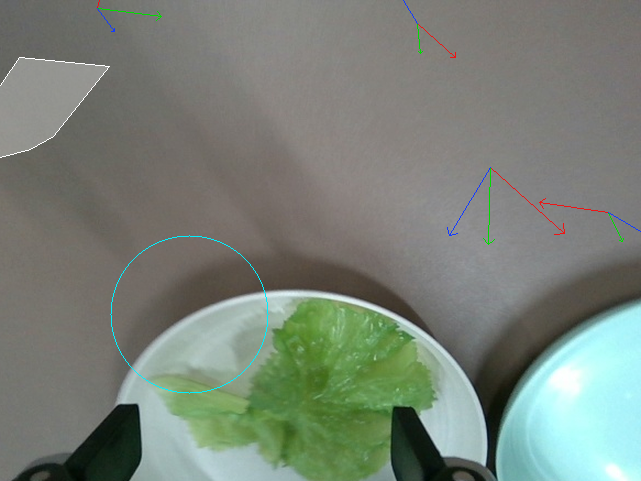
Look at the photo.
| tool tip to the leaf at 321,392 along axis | 9.4 centimetres. |
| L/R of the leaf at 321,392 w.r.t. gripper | Right. |
